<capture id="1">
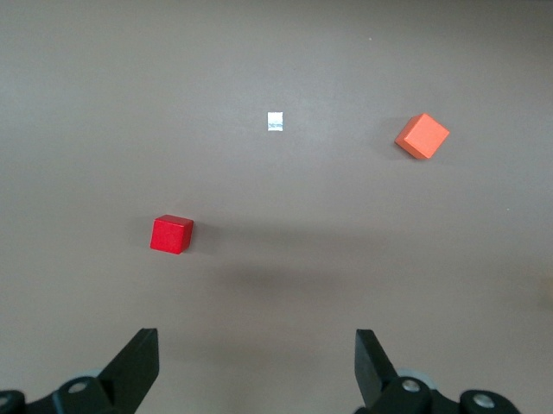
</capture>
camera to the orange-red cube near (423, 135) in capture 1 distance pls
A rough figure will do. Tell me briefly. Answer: Maybe 19 inches.
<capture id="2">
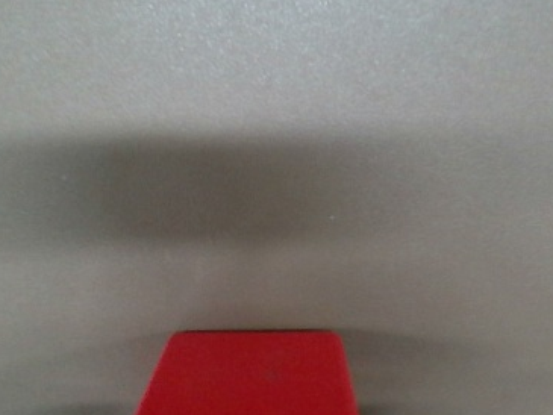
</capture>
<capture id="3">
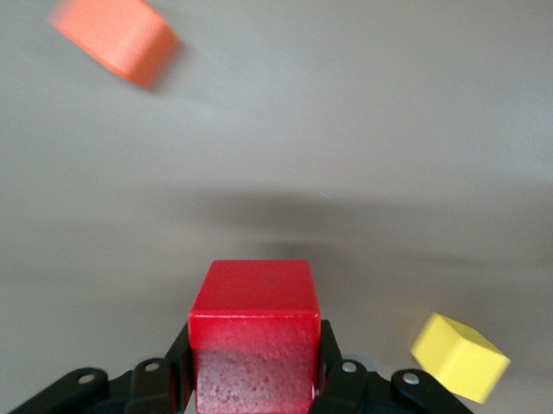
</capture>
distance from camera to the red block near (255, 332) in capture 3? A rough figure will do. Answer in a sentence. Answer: It's about 5 inches away.
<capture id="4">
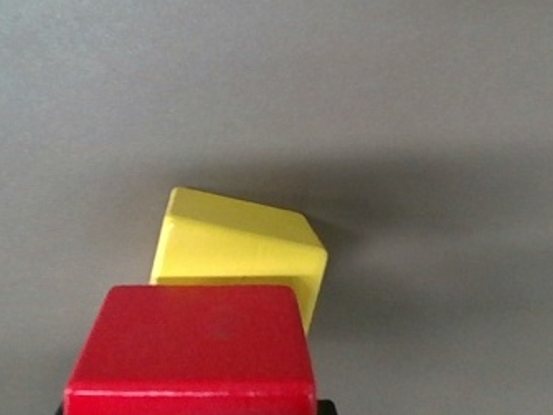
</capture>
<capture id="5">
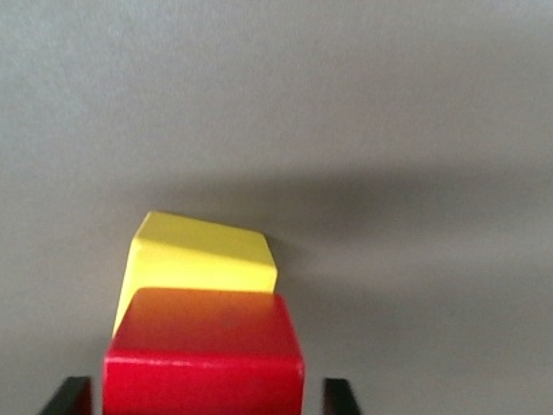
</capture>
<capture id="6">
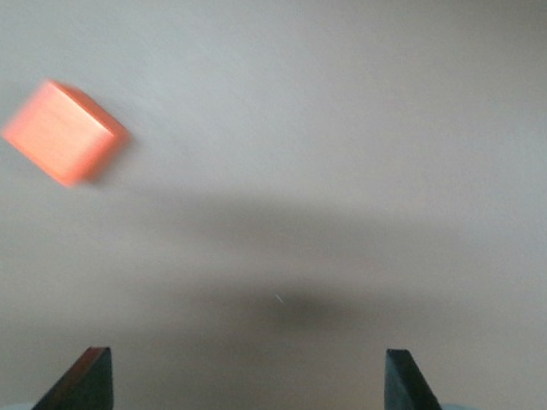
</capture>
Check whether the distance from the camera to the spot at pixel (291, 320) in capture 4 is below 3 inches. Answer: no
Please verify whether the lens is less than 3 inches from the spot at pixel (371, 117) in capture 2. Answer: no
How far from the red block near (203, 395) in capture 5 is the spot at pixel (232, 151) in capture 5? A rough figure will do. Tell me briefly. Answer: Around 4 inches.
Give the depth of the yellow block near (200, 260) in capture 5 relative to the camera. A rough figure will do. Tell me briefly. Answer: About 7 inches.
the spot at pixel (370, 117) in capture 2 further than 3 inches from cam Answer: yes
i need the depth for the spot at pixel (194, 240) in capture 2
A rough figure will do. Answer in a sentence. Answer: The depth is 6 inches.
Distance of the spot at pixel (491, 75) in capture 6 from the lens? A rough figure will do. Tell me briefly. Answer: About 14 inches from the camera.
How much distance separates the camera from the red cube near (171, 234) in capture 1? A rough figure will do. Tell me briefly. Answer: Maybe 21 inches.
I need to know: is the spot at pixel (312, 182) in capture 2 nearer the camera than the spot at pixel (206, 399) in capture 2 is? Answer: no
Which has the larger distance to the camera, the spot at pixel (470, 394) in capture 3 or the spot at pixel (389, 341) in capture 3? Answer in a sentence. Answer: The spot at pixel (389, 341) in capture 3 lies farther out.
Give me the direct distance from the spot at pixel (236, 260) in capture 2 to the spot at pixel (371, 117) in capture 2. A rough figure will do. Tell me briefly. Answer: Roughly 2 inches in a straight line.
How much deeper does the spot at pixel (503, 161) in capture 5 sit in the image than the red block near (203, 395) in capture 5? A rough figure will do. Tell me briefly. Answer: Around 4 inches deeper.
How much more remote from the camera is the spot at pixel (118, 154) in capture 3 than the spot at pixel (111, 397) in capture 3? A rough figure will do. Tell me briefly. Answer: Looks like 7 inches.
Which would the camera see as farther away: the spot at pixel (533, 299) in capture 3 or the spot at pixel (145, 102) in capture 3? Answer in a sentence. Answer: The spot at pixel (533, 299) in capture 3 is more distant.
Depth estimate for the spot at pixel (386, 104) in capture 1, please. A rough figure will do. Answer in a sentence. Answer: That's 21 inches.
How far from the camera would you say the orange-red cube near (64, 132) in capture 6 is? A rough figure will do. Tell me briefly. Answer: About 12 inches.
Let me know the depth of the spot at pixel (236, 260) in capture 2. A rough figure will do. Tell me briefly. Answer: 6 inches or so.
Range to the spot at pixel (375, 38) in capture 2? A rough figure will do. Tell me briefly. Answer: Depth: 6 inches.
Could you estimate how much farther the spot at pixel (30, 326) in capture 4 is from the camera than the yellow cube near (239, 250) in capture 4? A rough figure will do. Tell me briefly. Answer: 2 inches.
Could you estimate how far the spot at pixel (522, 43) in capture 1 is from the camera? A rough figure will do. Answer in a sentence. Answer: It's 20 inches away.
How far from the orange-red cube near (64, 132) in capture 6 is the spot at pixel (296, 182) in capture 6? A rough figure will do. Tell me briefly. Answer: About 7 inches, straight-line.
